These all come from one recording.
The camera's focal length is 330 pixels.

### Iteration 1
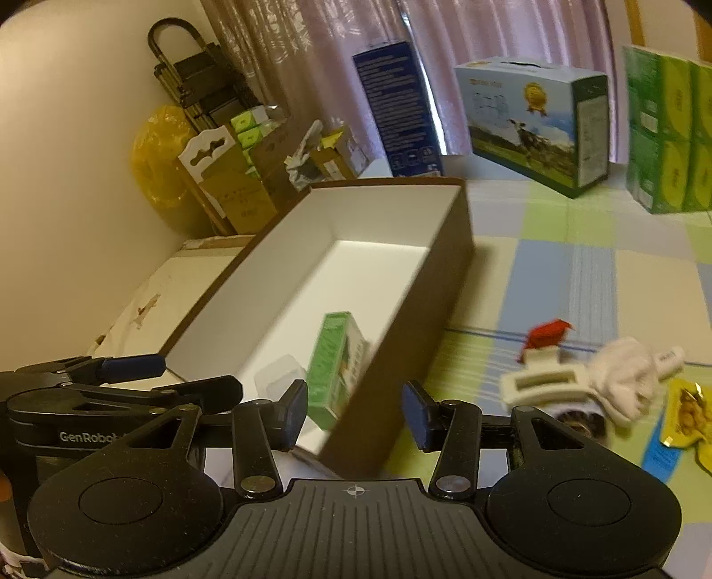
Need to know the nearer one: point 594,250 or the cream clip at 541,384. cream clip at 541,384
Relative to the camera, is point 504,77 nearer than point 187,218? yep

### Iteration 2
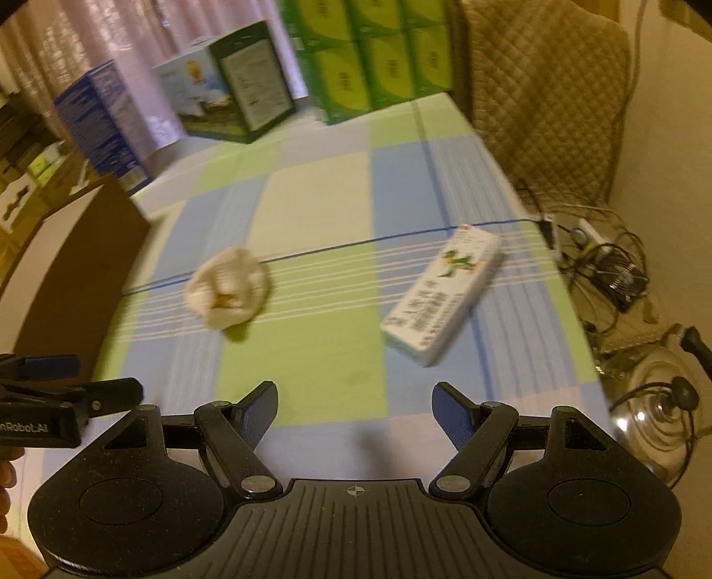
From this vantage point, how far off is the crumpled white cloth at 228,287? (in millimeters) 282
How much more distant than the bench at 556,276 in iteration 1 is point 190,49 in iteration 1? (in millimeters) 936
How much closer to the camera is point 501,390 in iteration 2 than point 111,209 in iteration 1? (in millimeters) 1002
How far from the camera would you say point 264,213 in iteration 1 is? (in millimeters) 1228
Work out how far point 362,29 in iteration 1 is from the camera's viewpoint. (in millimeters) 1124
